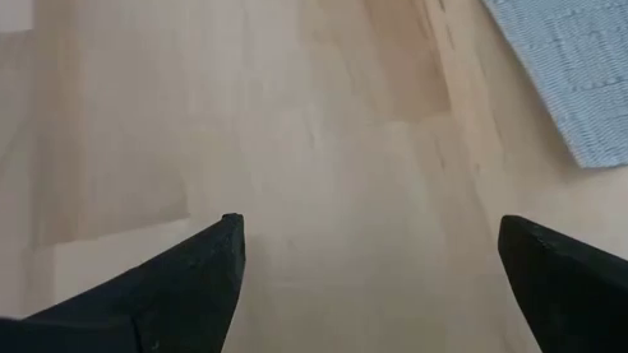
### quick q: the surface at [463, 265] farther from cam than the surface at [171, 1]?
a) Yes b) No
b

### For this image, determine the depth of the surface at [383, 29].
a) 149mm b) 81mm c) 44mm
a

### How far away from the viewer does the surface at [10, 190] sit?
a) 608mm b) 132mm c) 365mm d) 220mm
b

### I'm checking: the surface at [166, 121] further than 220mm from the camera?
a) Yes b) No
b

